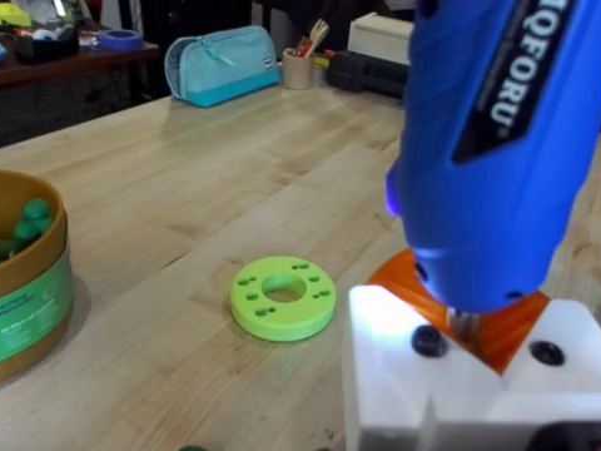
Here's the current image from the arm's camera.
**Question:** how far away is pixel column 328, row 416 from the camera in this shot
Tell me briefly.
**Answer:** It's 30.8 centimeters away.

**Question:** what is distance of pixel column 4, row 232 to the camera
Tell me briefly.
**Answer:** It's about 35.7 centimeters away.

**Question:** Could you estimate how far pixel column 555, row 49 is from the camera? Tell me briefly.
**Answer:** It's 6.3 centimeters away.

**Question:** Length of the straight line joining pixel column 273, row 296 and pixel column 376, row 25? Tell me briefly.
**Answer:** Just about 62.9 centimeters.

